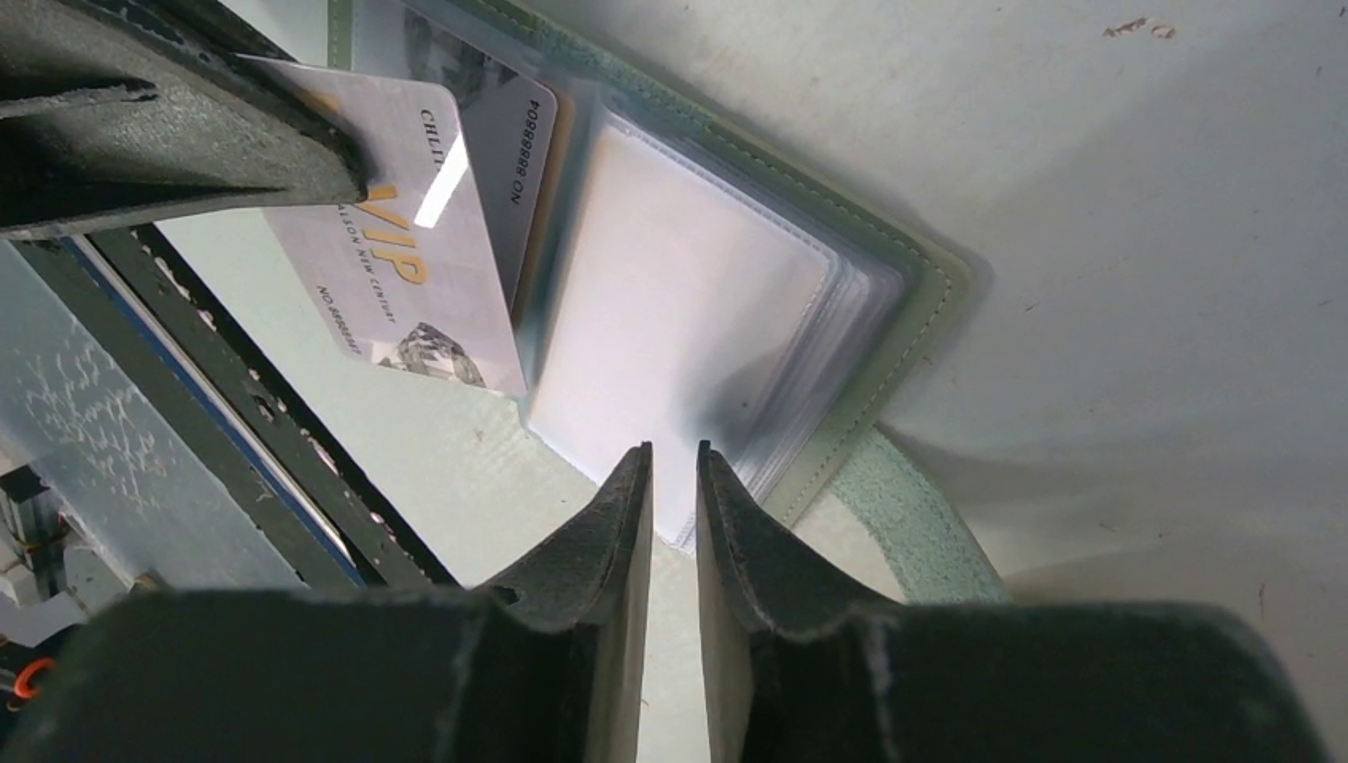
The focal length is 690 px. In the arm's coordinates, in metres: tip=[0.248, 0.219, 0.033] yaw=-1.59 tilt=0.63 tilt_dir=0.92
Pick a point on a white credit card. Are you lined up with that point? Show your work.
White credit card: pixel (390, 255)
Spot straight below the gripper: (690, 441)
Gap right in the picture ≈ -0.067 m
Gap up in the picture ≈ 0.037 m
Picture right, in the arm's axes = (cos(yaw), sin(yaw)) = (cos(-1.59), sin(-1.59)) = (-0.019, -1.000)
Picture up, in the arm's axes = (-sin(yaw), cos(yaw)) = (1.000, -0.019)
Move = gap right × picture right + gap up × picture up = -0.067 × (-0.019, -1.000) + 0.037 × (1.000, -0.019) = (0.038, 0.066) m
Target = tip + move = (0.248, 0.219) + (0.038, 0.066) = (0.286, 0.285) m
Length of the move = √(0.038² + 0.066²) = 0.076 m
Lined up (within 0.02 m)? 0.076 ≥ 0.02, so no
